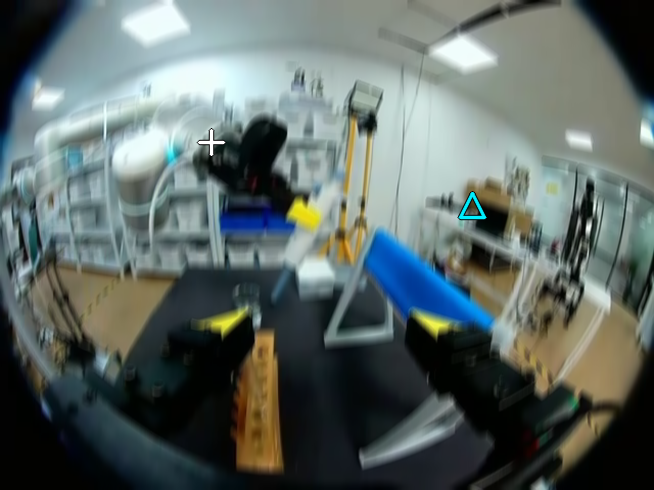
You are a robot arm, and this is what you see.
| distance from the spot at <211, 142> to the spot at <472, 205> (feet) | 11.5 |
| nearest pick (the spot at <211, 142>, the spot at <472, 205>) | spot at <211, 142> |
